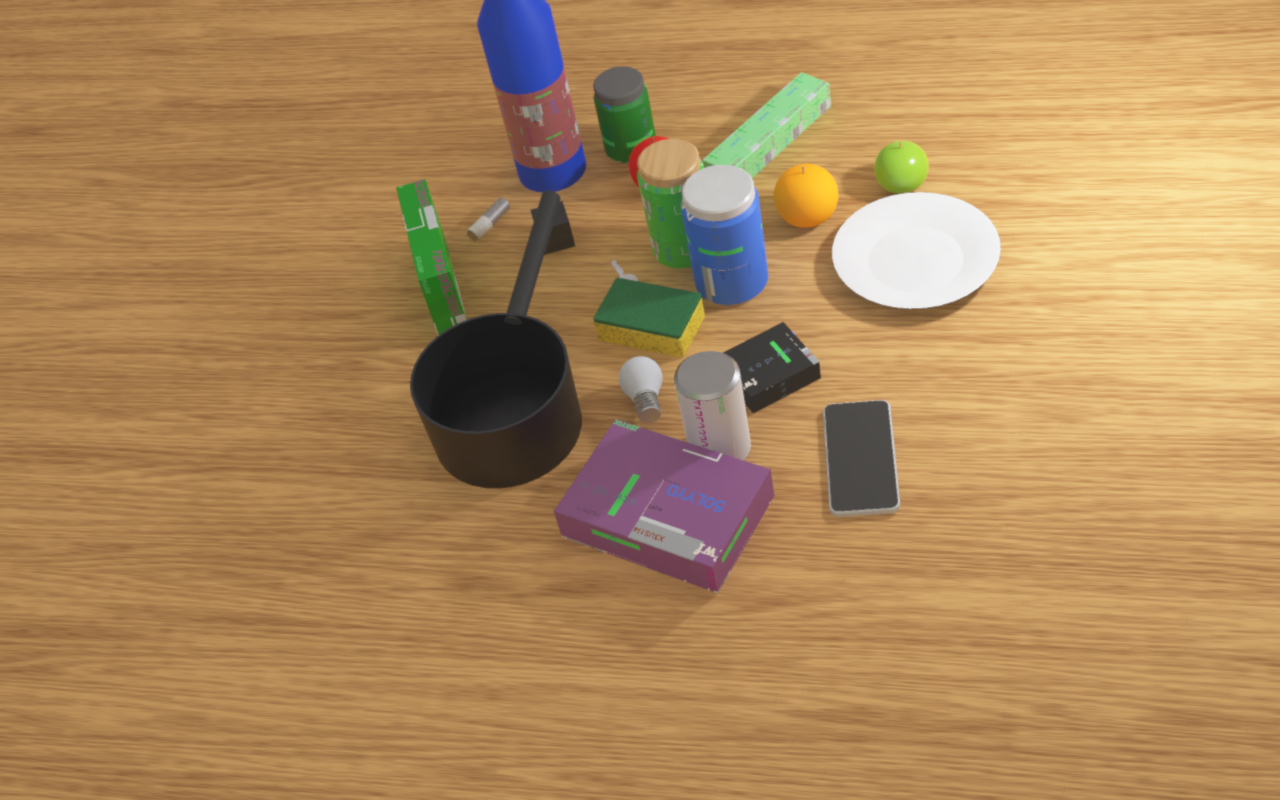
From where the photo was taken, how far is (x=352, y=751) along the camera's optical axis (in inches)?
59.25

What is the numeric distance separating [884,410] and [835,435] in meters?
0.060

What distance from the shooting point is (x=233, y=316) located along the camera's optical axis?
1.930m

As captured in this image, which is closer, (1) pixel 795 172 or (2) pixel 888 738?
(2) pixel 888 738

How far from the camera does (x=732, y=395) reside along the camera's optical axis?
157.9cm

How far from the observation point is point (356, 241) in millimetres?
1986

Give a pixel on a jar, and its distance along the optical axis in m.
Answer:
(724,234), 1.726 m

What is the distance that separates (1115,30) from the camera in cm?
203.2

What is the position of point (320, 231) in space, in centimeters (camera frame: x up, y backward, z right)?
(21.3, -200.9, -40.3)

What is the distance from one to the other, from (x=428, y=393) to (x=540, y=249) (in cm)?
20.3

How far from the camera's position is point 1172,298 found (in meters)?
1.721

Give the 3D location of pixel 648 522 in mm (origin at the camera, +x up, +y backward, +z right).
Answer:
(-121, -1572, 8)

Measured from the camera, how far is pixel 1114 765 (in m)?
1.380

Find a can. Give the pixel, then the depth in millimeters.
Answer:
(713, 403), 1573 millimeters

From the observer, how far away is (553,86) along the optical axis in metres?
1.885

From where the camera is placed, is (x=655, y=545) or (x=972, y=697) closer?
(x=972, y=697)

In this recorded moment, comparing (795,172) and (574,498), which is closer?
(574,498)

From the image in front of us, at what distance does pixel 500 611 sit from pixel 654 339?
0.366 metres

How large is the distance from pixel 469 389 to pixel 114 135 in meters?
0.774
